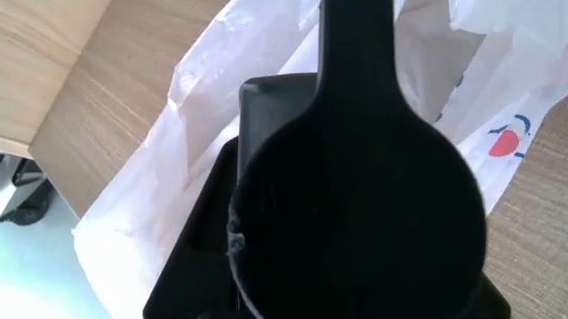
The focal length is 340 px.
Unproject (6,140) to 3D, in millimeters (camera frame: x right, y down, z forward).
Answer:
(-364, -25, 427)

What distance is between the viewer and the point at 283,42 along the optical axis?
0.26 metres

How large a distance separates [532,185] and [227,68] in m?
0.23

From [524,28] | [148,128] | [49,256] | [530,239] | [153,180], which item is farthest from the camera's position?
[49,256]

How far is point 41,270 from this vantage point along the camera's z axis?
141.9cm

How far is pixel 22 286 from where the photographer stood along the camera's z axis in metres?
1.43

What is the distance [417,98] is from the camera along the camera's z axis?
0.24 meters

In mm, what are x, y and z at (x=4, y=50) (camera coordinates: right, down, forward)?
(-327, -128, 382)

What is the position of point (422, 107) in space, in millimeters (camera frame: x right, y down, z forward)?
(95, -36, 239)

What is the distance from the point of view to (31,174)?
54.29 inches

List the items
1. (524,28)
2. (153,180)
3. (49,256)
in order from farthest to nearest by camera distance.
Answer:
(49,256) → (153,180) → (524,28)

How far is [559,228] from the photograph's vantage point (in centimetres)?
19.9

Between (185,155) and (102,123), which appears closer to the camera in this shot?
(185,155)

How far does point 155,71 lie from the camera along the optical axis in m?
0.38

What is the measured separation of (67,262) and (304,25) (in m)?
1.54

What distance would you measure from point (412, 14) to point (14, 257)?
194.1 cm

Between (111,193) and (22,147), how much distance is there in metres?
0.30

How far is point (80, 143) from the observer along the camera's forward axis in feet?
1.30

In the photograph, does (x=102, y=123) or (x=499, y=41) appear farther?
(x=102, y=123)

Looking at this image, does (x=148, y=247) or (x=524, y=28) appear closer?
(x=524, y=28)

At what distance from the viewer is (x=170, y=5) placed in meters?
0.41

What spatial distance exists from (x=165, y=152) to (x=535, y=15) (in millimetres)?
246

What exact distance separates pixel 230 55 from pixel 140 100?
15.5 cm
